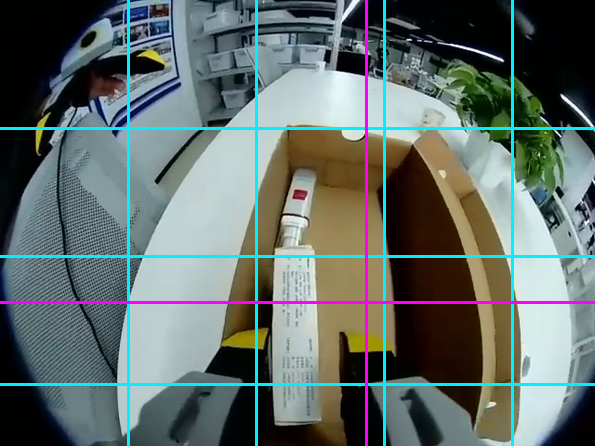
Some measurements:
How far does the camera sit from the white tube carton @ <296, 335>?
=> 0.098m
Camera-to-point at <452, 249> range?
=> 0.125m
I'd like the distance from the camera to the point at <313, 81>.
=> 0.663m
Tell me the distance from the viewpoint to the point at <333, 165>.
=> 0.231m
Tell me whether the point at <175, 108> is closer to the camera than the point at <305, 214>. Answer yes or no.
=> no
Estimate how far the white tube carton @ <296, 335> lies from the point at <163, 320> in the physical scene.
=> 0.159m
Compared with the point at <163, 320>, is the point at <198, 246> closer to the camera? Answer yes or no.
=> no
